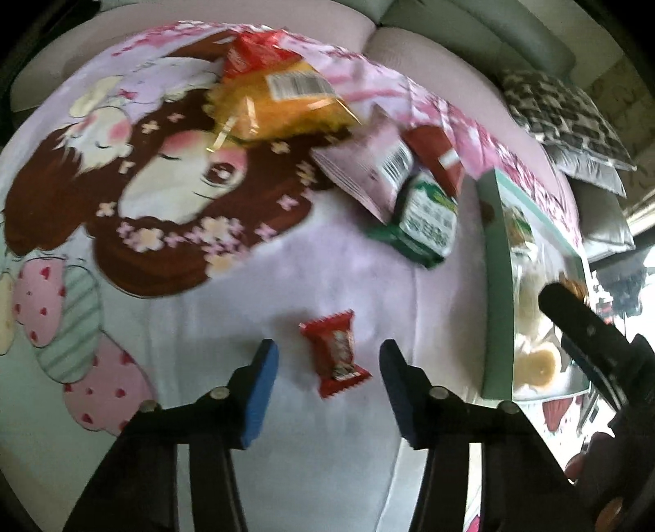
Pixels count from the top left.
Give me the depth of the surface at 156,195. 12.0 centimetres.
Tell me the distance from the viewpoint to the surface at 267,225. 13.9 centimetres.
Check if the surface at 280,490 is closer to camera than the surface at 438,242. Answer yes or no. Yes.
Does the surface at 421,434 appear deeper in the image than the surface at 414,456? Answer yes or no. No.
